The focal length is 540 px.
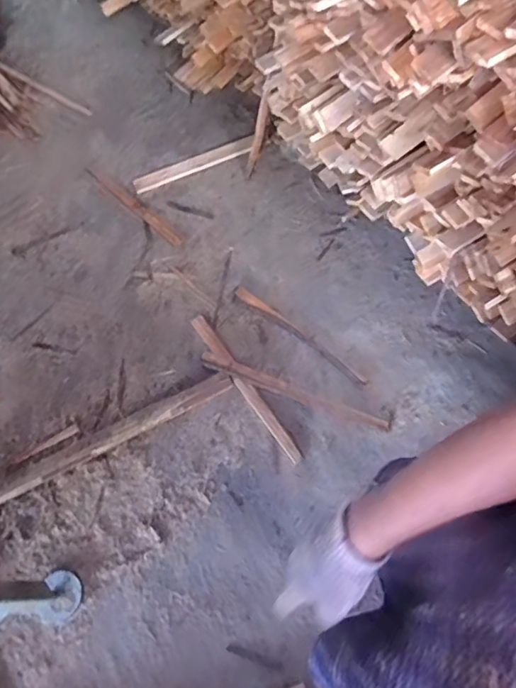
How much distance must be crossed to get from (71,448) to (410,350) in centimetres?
99.4

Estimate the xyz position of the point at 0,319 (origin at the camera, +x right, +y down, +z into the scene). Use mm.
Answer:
(-816, -77, 1715)

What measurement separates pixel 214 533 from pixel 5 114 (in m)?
1.645

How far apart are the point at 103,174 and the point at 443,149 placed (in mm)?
1274

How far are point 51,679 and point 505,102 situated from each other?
1568mm

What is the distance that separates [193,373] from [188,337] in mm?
117

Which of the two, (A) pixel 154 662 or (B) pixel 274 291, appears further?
(B) pixel 274 291

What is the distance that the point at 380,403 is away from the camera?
151.3cm

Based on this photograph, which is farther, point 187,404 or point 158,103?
point 158,103

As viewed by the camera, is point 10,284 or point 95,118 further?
point 95,118

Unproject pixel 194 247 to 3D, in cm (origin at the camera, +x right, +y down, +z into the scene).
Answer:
(-21.0, -31.7, 179.0)

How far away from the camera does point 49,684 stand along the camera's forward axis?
4.284 feet

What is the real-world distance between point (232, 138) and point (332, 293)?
72.2cm

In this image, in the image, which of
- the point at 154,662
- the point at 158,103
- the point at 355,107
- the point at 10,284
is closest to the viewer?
the point at 355,107

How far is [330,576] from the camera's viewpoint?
1.804 feet

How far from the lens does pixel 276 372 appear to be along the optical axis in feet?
5.149

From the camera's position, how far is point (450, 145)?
104.5 centimetres

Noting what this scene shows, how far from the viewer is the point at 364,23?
1.071 m

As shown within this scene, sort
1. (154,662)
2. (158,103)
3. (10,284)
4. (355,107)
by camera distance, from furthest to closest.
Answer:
(158,103) → (10,284) → (154,662) → (355,107)

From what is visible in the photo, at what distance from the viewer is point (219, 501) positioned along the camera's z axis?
4.718 feet

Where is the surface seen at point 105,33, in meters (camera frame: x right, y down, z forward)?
(-0.624, -1.267, 2.214)

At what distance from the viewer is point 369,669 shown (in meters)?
0.533

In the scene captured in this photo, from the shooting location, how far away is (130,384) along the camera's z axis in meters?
1.596
